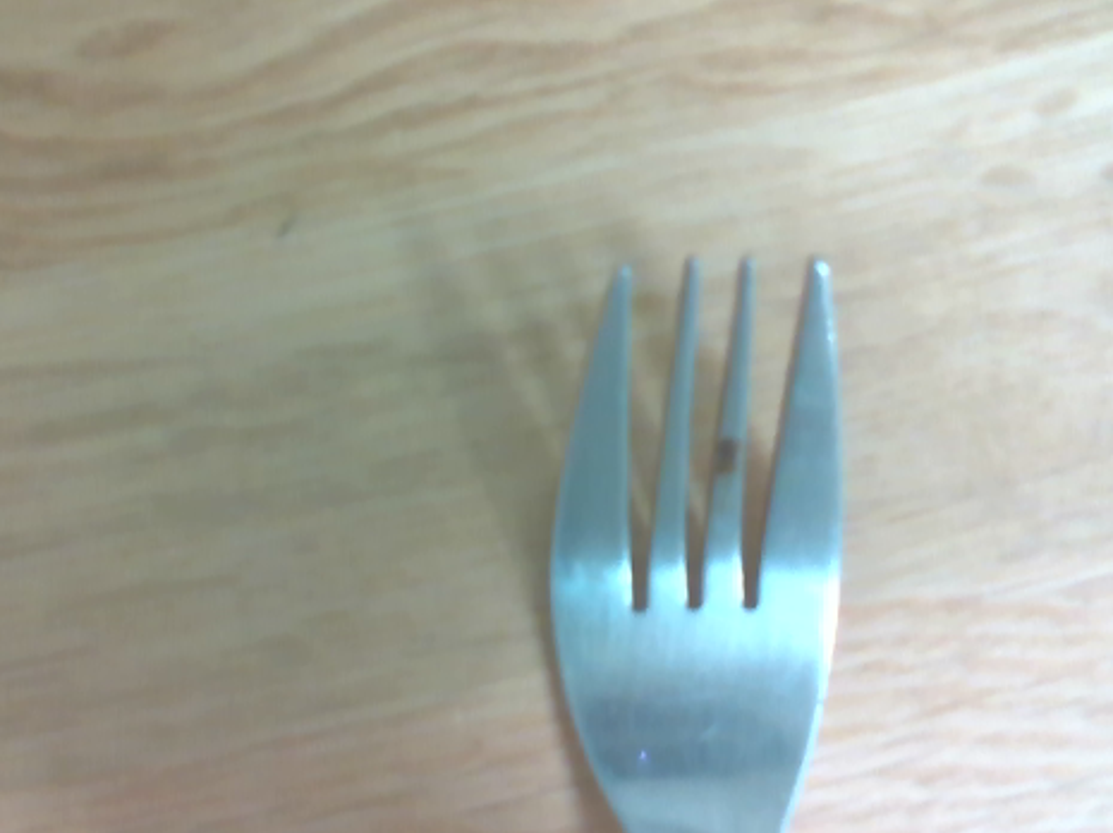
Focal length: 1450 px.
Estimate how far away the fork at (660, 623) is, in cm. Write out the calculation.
Physical size ≈ 2.7 cm
Edges: (554, 623), (834, 623)
Apparent size = 834 − 554 = 280 px
Distance = focal length × physical size / apparent size = 1450 × 2.7 / 280 = 14.0 cm
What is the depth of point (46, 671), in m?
0.14
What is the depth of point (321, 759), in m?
0.14
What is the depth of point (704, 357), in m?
0.14
